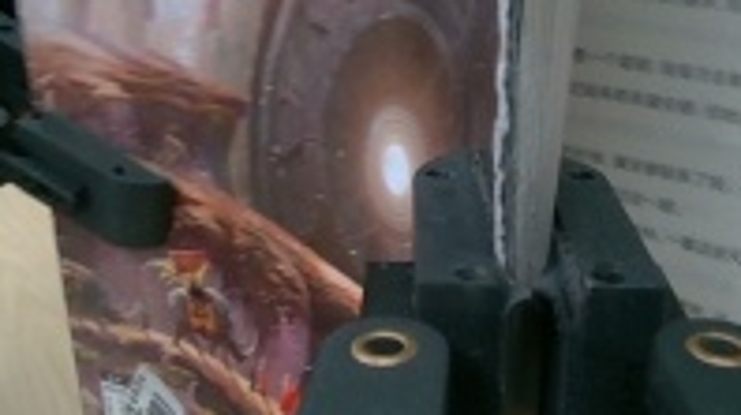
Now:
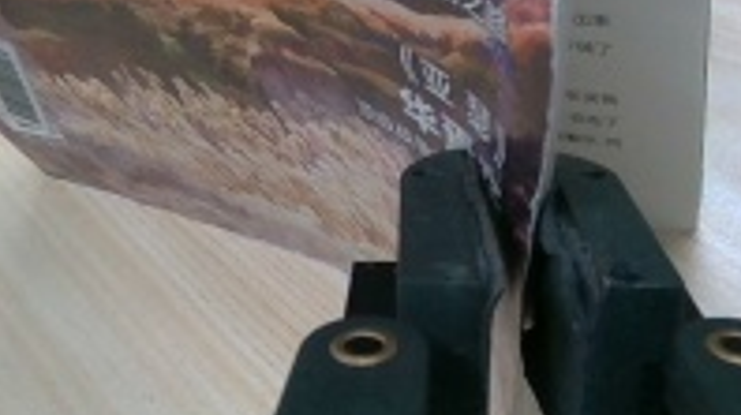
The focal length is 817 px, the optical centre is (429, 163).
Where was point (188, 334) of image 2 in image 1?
out of view
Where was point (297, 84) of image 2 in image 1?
hidden
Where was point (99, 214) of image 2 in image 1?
out of view
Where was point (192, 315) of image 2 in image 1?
out of view
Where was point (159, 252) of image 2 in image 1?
out of view
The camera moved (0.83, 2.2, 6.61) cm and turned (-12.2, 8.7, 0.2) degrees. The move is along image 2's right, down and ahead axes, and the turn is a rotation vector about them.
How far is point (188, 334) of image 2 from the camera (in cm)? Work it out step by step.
Same point in image 1: out of view, so can't triangulate
Depth ~ 19.5 cm
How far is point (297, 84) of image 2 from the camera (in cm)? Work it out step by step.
Same point in image 1: hidden, so can't triangulate
Depth ~ 13.3 cm
